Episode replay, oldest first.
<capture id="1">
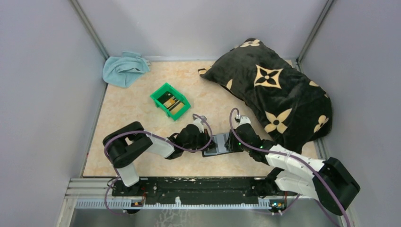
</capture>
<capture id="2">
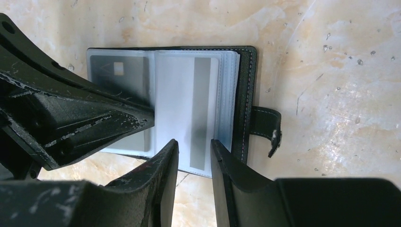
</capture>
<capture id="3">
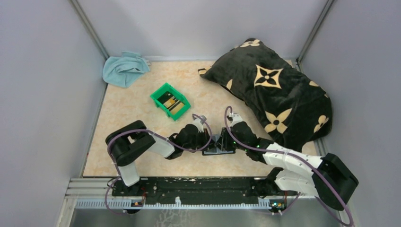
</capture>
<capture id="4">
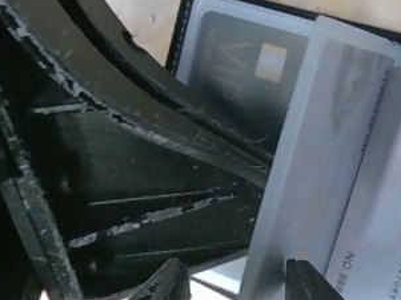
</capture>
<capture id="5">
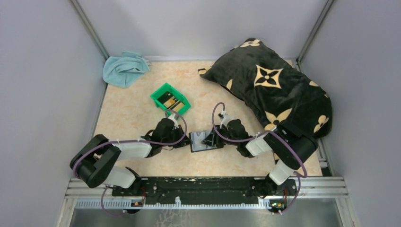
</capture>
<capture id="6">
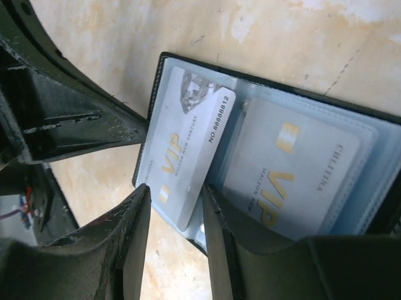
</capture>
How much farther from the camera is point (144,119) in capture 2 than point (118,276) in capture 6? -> 3.8 inches
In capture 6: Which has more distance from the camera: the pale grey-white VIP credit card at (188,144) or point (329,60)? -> the pale grey-white VIP credit card at (188,144)
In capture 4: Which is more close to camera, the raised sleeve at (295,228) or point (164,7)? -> the raised sleeve at (295,228)
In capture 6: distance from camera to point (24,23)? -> 6.3 inches
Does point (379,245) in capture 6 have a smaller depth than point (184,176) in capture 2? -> yes
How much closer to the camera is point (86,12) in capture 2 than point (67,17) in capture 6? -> 4.7 inches
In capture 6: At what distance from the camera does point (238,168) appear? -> 5.2 inches
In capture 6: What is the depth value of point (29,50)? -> 6.0 inches
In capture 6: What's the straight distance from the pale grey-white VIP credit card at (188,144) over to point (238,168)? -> 1.4 inches
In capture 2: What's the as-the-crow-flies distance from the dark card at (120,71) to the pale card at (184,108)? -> 2.7 inches
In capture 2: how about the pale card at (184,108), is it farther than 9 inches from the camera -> no
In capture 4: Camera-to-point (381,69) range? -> 6.3 inches
